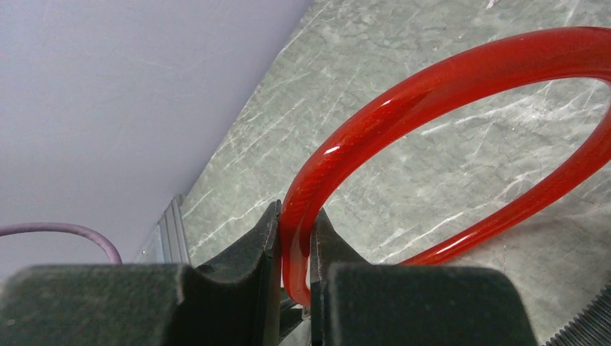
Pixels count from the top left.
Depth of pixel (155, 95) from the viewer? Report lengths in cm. 48.5
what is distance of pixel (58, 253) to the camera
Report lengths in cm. 57.1
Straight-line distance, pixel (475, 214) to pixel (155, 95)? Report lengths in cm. 47.0
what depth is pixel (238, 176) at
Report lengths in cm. 47.1
